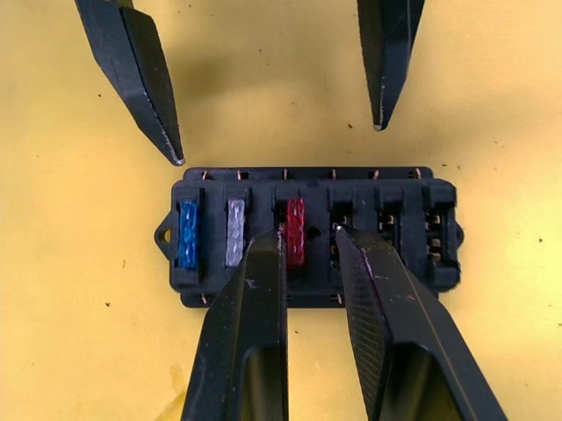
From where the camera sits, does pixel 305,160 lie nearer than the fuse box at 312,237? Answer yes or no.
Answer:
No.
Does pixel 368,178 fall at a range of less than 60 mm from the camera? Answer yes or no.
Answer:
No.
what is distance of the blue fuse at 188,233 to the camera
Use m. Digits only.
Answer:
0.110
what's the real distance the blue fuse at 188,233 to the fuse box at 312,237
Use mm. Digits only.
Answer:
40
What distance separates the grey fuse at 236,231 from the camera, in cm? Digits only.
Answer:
11.0
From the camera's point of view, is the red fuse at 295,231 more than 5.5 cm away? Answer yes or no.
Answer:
Yes.
